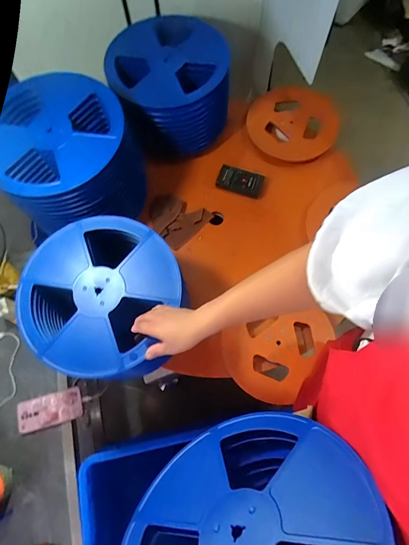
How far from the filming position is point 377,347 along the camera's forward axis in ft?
1.002

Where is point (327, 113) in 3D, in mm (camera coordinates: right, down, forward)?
(354, -460, 977)

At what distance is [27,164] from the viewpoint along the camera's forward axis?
720mm

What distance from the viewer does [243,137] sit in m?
0.960

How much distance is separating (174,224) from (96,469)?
627 mm

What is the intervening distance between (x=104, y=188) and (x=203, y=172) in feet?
0.979

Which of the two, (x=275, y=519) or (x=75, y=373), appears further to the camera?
(x=75, y=373)

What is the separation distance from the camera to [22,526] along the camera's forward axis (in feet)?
2.516

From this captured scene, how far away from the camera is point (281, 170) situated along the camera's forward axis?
3.173ft

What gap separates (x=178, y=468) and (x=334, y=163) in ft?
2.677

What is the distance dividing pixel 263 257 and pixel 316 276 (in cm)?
53.4

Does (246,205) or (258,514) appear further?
(246,205)

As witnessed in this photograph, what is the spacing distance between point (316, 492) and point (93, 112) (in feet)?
2.690

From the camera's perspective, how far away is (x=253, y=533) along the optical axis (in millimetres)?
378

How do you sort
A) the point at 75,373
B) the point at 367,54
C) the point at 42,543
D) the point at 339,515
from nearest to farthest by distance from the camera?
the point at 339,515 < the point at 75,373 < the point at 42,543 < the point at 367,54

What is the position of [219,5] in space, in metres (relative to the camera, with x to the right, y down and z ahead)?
(0.049, -0.871, 1.103)

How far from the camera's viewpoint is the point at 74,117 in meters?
0.758

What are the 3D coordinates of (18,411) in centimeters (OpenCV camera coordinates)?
(-45.7, 34.1, 83.3)

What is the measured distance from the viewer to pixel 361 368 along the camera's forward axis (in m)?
0.334

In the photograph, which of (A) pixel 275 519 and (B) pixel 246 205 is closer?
(A) pixel 275 519

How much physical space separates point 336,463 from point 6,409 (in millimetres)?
795

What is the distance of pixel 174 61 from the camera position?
2.785 feet

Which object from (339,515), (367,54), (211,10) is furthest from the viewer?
(367,54)
